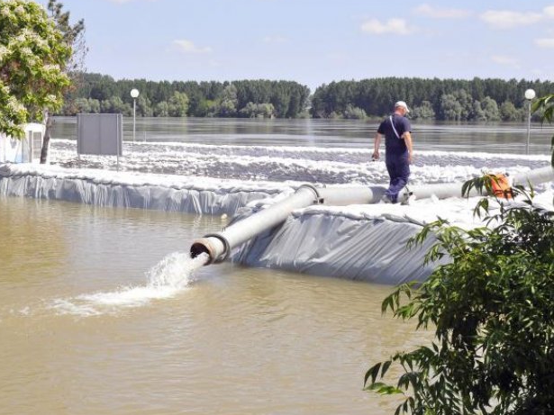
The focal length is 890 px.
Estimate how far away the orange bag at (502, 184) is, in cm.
446.1
